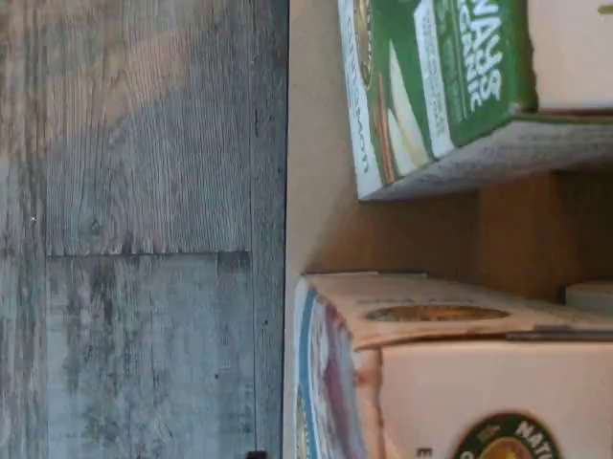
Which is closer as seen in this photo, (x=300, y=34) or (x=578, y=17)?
(x=578, y=17)

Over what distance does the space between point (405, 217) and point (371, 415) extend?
8.19 inches

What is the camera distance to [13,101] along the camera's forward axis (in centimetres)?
37.8

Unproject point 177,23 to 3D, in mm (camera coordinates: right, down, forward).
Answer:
(-90, -142, 380)

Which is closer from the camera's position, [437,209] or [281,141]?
[437,209]

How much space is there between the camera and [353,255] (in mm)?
299

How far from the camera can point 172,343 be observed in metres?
0.376

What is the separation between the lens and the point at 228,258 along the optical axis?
377 millimetres

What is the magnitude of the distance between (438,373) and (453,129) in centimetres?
5.7

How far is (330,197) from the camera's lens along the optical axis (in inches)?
11.79

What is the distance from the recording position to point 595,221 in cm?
30.3

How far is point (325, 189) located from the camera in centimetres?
30.0

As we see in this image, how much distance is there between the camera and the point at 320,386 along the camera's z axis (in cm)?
16.7

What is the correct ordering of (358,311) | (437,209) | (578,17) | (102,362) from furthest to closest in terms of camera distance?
1. (102,362)
2. (437,209)
3. (358,311)
4. (578,17)

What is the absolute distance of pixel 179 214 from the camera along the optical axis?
377mm

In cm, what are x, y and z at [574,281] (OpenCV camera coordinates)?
(13.5, 2.2, 30.1)

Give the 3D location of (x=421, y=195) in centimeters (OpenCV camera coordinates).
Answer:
(5.2, -2.2, 28.1)

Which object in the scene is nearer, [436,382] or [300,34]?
[436,382]

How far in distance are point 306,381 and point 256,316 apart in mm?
182

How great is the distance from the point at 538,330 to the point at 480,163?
0.059 meters

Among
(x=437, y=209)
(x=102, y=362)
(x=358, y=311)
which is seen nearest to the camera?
(x=358, y=311)

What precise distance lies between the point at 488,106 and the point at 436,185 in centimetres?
11.8

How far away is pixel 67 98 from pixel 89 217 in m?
0.079
